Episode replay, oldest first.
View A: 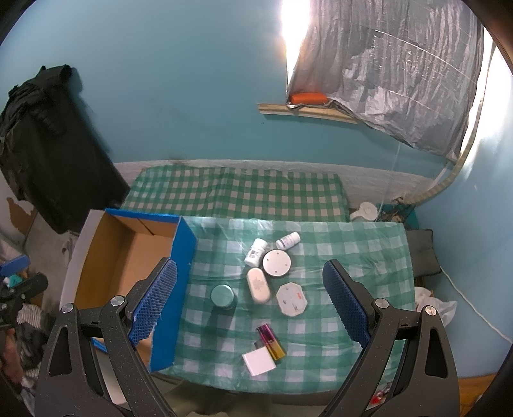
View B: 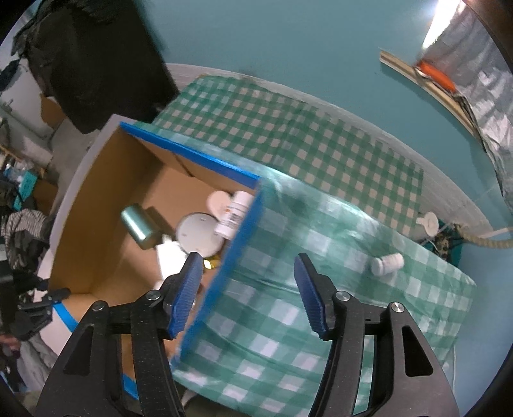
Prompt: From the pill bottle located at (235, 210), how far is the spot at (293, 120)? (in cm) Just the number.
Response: 60.1

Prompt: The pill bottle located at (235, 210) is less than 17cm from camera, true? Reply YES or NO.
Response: NO

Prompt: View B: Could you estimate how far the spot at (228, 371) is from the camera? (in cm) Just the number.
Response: 22.4

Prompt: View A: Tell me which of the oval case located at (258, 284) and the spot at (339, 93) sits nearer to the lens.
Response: oval case located at (258, 284)

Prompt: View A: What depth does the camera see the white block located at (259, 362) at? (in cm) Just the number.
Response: 28.0

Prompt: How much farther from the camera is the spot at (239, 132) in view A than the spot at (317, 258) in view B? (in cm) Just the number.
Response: 59.4

